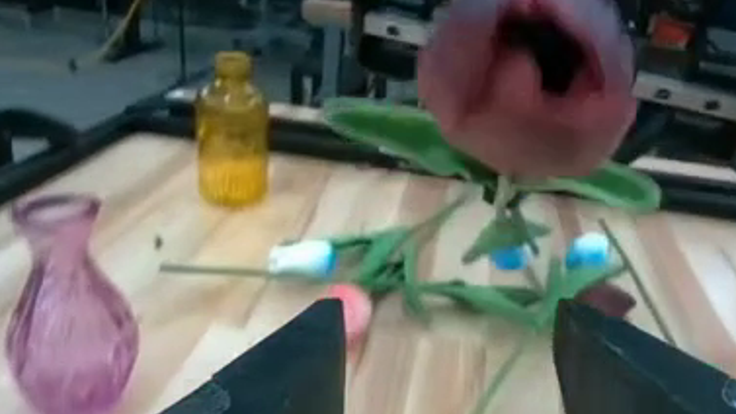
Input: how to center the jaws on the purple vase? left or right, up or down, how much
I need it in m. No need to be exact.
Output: 0.16 m to the left / 0.10 m down
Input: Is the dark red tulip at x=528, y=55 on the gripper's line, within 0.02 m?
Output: no
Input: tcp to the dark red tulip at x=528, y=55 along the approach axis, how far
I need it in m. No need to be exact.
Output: about 0.09 m
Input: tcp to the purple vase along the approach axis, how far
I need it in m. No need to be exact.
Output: about 0.16 m
